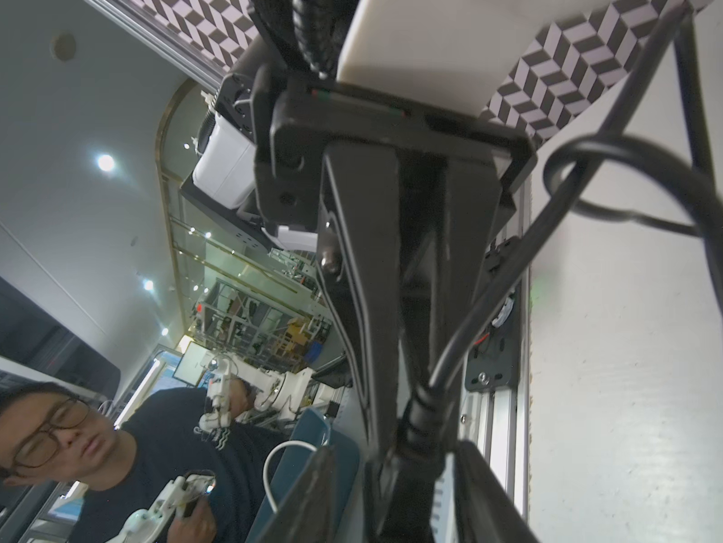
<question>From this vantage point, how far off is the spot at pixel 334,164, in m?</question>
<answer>0.094 m.</answer>
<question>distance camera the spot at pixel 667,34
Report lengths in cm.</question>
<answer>7.5 cm.</answer>
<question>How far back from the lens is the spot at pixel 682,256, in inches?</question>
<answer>8.6 in.</answer>
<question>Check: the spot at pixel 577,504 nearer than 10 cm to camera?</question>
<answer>No.</answer>
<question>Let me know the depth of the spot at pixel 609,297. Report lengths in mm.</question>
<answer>251 mm.</answer>
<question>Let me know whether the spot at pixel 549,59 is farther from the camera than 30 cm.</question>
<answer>Yes.</answer>
